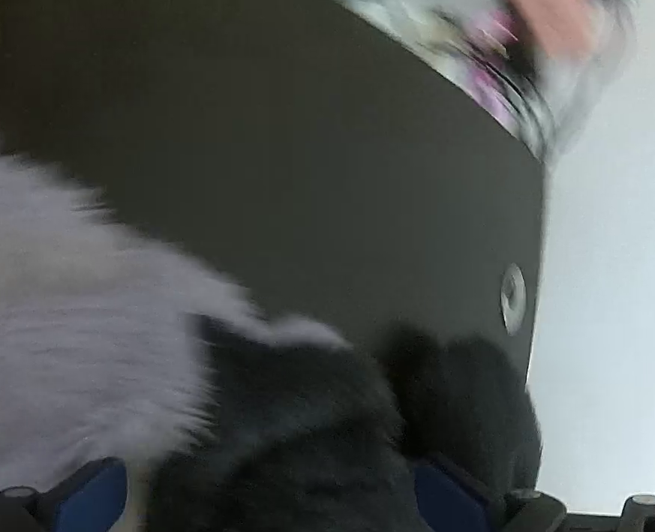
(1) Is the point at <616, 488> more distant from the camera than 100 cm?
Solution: no
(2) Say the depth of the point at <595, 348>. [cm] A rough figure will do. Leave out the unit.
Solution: 59
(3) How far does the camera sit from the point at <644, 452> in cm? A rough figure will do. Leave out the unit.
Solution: 54
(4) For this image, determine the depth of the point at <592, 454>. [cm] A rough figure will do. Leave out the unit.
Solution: 58
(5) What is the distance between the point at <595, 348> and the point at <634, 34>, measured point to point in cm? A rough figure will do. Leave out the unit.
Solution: 37
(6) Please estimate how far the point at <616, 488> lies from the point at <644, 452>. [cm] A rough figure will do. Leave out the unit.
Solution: 5
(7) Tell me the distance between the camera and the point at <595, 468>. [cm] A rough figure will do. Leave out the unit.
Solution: 57
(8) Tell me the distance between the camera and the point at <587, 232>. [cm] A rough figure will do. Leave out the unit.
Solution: 60
